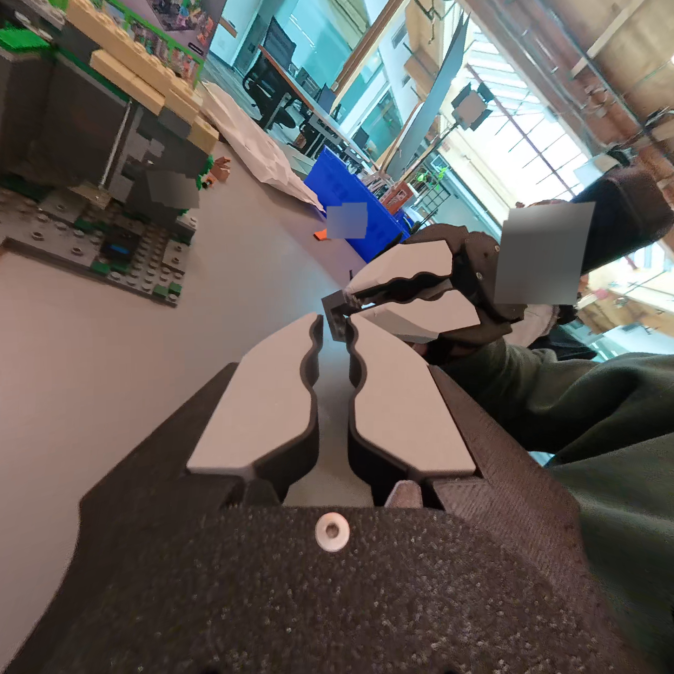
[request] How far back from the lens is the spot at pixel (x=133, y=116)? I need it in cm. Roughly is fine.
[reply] 18 centimetres
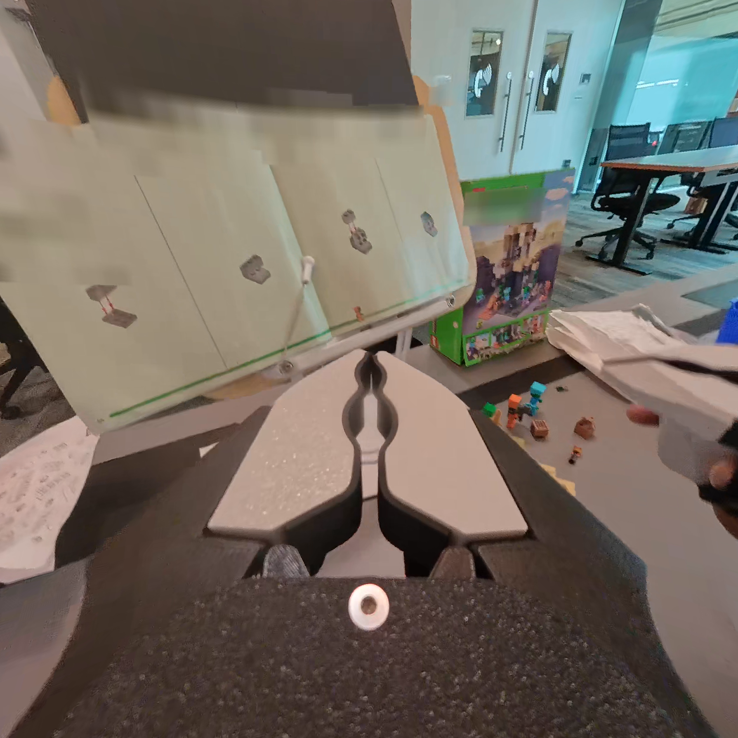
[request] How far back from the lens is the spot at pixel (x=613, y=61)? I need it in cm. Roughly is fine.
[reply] 461 centimetres
